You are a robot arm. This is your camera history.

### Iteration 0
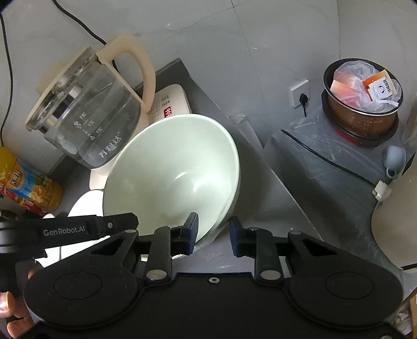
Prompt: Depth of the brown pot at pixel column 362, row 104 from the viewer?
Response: 34.2 cm.

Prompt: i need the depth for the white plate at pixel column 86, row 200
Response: 29.5 cm.

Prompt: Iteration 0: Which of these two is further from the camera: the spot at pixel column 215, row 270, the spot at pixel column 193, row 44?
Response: The spot at pixel column 193, row 44.

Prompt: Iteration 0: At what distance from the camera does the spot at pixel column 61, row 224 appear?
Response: 9.4 cm.


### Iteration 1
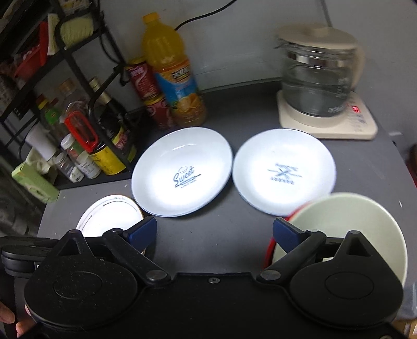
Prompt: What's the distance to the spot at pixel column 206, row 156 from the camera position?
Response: 39.5 cm.

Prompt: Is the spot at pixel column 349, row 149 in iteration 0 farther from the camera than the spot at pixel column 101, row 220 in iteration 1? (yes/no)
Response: Yes.

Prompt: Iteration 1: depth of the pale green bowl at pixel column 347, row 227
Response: 19.1 cm.

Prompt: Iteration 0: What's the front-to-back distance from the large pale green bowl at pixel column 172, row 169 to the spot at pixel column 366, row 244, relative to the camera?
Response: 10.5 cm.

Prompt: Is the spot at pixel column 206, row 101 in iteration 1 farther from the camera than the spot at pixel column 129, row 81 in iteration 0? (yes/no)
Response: Yes.

